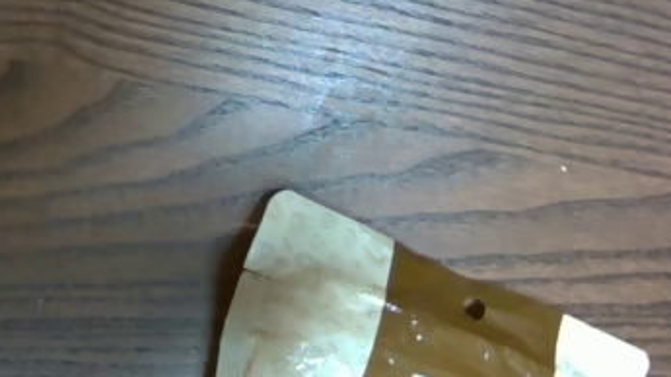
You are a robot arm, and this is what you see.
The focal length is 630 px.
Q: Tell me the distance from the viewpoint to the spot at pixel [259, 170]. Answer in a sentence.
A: From where the picture was taken, the spot at pixel [259, 170] is about 19.6cm away.
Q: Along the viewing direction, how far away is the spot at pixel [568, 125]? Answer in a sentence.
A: In camera coordinates, the spot at pixel [568, 125] has a depth of 21.8cm.
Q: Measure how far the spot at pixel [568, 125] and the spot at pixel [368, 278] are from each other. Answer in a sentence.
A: The straight-line distance between the spot at pixel [568, 125] and the spot at pixel [368, 278] is 8.4cm.
